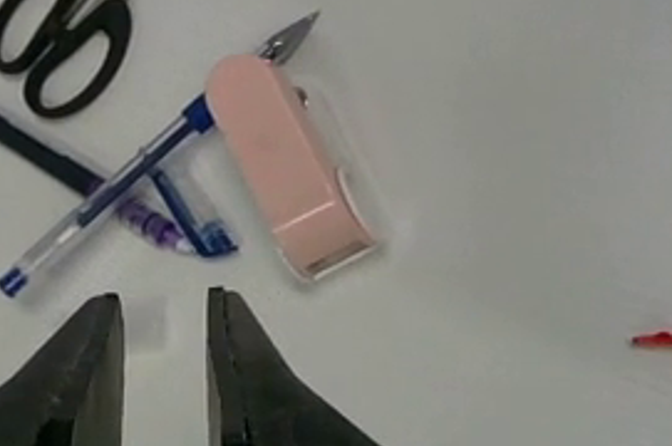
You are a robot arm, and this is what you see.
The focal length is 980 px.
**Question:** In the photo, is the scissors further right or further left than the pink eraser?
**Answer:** Left.

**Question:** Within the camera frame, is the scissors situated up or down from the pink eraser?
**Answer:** Up.

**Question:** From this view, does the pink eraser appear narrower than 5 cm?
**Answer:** Yes.

